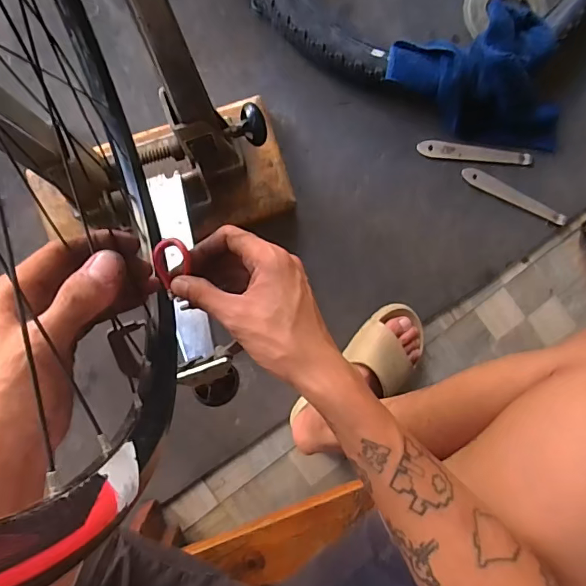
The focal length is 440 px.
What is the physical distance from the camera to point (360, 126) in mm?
752

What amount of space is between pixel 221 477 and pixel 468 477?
0.47m

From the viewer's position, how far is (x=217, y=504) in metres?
0.73

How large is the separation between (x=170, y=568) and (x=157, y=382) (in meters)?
0.25

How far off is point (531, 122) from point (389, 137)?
9.26 inches

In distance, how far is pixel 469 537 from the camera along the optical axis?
0.30 meters

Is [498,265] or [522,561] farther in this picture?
[498,265]

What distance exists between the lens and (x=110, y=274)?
24.6 centimetres

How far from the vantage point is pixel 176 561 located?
1.464ft

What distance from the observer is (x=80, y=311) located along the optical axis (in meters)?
0.24

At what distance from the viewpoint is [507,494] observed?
0.35 metres

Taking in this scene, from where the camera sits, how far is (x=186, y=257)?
1.141 feet

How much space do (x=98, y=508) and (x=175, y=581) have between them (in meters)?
0.34

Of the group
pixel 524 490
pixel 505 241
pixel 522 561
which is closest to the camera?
pixel 522 561

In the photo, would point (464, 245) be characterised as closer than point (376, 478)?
No

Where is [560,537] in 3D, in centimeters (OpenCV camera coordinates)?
(19.2, 17.6, 31.7)

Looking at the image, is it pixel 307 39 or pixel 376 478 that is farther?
pixel 307 39

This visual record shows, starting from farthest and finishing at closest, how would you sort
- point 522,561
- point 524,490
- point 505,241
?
point 505,241 → point 524,490 → point 522,561

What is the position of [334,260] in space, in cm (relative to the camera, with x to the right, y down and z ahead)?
(7.1, -5.5, 76.0)

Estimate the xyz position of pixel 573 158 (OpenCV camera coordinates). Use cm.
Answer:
(50.2, -24.1, 78.9)

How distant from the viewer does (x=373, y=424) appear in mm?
310

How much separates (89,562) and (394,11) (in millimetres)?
878

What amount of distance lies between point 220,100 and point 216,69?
0.155 ft
